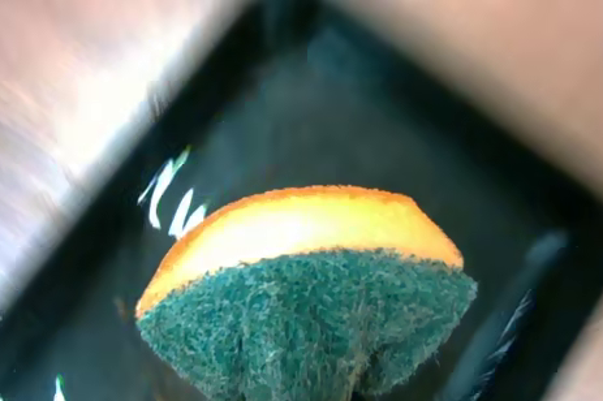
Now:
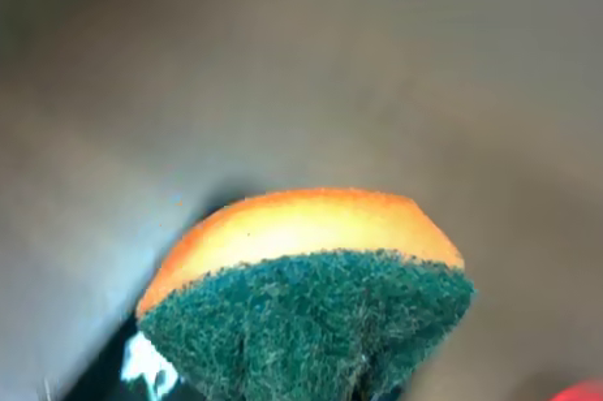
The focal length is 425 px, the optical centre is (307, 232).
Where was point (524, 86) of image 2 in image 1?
out of view
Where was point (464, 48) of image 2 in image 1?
out of view
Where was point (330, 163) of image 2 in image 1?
out of view
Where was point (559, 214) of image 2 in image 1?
out of view
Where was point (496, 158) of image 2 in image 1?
out of view
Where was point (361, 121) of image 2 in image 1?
out of view
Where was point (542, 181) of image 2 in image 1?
out of view
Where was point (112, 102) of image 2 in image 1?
out of view
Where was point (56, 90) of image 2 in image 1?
out of view
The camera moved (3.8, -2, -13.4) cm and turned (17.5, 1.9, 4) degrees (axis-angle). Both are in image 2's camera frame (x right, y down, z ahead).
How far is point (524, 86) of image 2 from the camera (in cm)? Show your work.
In image 1: out of view, so can't triangulate
Depth ≈ 43.6 cm
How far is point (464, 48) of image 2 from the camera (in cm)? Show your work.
In image 1: out of view, so can't triangulate
Depth ≈ 44.7 cm
